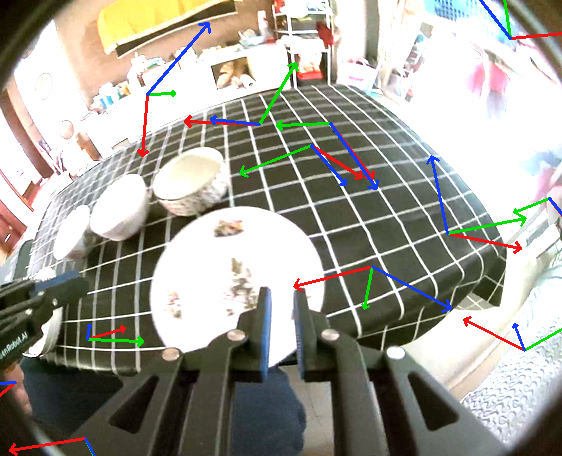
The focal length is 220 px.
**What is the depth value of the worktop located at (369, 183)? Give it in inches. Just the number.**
11.5

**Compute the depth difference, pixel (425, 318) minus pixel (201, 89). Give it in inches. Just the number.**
-42.0

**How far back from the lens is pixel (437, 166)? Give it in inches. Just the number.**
12.0

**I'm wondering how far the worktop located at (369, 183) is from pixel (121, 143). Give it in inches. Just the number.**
79.7

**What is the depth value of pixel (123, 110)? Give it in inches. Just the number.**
44.0

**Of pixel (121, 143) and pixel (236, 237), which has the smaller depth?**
pixel (236, 237)

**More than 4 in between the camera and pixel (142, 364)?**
yes

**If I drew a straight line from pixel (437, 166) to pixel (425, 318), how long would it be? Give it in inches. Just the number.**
10.7

